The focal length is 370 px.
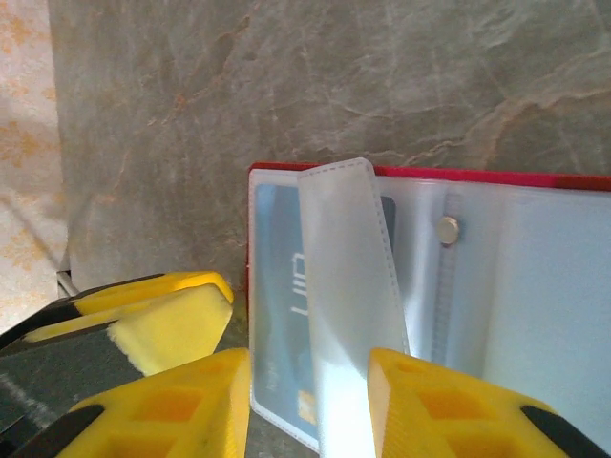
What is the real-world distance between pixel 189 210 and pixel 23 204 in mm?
433

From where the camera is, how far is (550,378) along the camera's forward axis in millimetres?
75

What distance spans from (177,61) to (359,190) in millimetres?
155

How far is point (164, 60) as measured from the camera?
0.687ft

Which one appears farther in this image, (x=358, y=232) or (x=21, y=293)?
(x=21, y=293)

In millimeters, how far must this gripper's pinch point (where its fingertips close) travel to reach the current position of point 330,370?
14

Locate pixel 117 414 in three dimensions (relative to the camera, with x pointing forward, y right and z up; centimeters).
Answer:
(6.2, -3.2, -3.2)

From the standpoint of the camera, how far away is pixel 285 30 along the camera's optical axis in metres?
0.13

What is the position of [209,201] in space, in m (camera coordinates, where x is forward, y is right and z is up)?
(0.188, -0.050, 0.012)

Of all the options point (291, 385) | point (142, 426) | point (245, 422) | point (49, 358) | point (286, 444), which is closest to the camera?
point (142, 426)

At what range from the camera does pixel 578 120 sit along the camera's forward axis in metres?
0.07

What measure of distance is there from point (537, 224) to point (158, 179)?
21.3 cm

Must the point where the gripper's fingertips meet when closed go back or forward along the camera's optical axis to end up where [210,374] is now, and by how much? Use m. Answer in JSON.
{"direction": "back", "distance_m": 0.017}

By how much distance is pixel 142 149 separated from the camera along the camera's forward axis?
0.811 ft

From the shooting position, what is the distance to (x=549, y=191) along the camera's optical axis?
73 millimetres

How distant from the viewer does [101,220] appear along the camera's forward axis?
0.34 meters

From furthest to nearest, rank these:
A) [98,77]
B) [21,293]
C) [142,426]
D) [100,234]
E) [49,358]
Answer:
[21,293] > [100,234] > [98,77] > [49,358] > [142,426]

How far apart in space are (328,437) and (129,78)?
0.826 ft

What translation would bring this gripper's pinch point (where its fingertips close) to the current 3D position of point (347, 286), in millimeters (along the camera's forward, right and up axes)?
(6, 10, 19)

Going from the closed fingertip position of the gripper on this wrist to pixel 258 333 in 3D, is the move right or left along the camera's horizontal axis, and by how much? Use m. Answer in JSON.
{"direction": "left", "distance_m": 0.020}

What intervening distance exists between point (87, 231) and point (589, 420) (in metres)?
0.42

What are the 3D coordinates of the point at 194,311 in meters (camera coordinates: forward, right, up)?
(0.130, -0.040, -0.030)

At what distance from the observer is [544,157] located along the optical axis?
0.260ft

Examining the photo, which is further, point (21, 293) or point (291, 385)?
point (21, 293)

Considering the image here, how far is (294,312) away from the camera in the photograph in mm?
125

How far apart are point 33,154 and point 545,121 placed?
598mm

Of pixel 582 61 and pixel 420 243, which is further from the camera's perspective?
pixel 420 243
